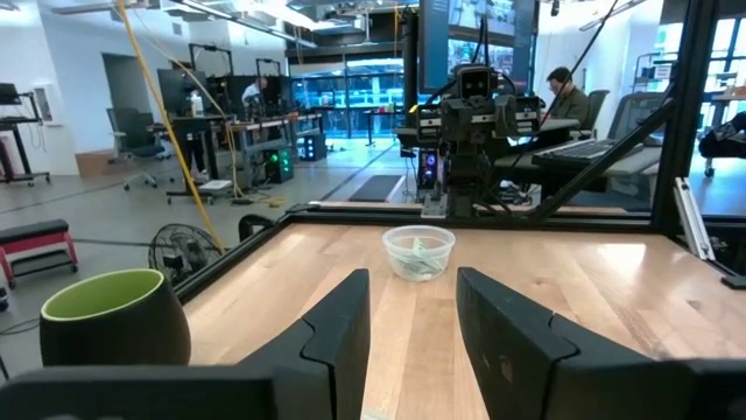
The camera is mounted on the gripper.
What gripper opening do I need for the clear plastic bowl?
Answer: 3.5 inches
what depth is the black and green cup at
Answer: 11.4 inches
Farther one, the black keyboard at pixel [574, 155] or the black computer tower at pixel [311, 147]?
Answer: The black computer tower
